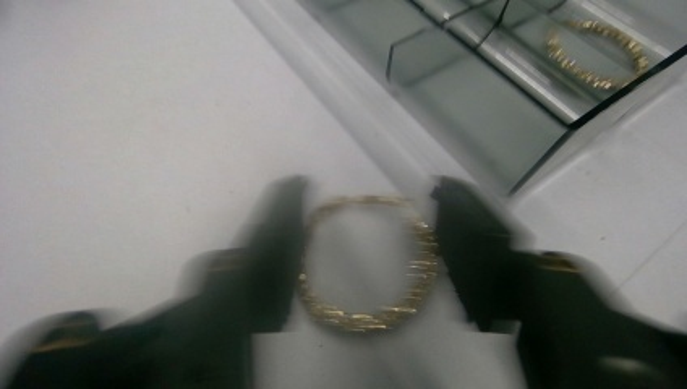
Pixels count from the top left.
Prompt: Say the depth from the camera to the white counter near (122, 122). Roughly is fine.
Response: Approximately 0.13 m.

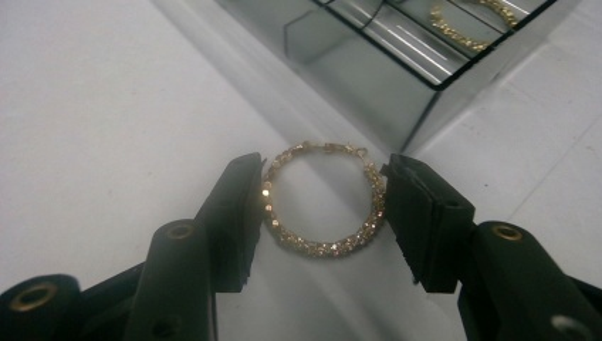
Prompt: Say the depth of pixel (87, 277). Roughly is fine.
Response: Approximately 0.10 m.

